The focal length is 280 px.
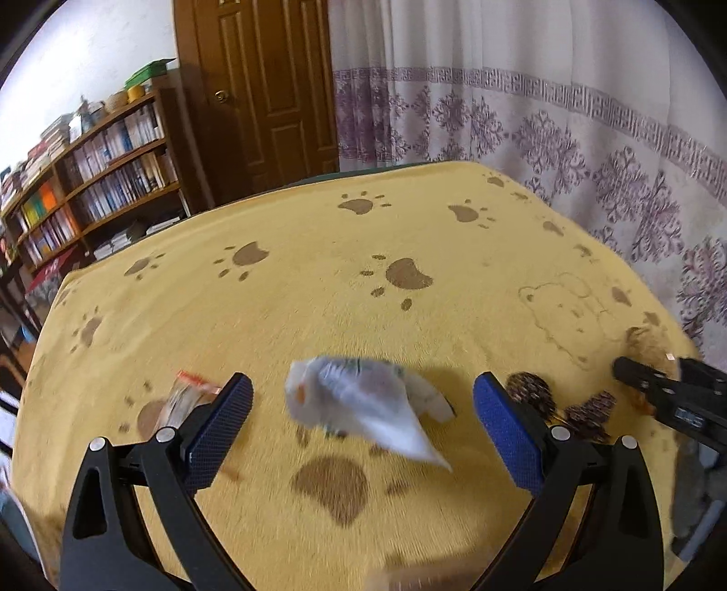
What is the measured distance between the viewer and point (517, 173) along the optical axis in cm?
50.3

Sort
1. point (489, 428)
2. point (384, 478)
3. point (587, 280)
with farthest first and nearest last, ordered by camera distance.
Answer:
point (587, 280) → point (384, 478) → point (489, 428)

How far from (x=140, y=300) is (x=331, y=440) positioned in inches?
10.07

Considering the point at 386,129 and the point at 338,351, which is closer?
the point at 338,351

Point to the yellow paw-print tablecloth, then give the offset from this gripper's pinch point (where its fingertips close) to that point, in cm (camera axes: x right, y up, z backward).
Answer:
(317, 282), offset (-3.8, 4.9, -11.6)

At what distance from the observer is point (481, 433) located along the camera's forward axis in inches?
5.78

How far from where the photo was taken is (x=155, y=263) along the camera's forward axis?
0.928 feet

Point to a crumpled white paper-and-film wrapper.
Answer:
[363,405]

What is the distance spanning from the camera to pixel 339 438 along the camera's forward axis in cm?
15.3

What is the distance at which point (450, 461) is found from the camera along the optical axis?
0.450 feet

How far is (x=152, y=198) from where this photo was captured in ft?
3.586

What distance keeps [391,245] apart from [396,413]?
0.194 m

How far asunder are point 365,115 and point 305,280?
1096 millimetres

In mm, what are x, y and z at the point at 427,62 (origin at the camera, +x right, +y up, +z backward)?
(203, 716, -610)

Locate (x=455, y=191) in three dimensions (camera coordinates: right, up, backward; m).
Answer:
(0.135, 0.152, -0.363)

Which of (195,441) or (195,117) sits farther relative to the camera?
(195,117)

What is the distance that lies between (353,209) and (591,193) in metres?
0.398

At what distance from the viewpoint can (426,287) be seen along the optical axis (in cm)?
23.5

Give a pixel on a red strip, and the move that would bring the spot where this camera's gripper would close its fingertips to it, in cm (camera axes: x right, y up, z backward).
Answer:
[181,400], offset (-11.6, -3.1, -1.5)

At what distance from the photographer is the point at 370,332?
0.678ft
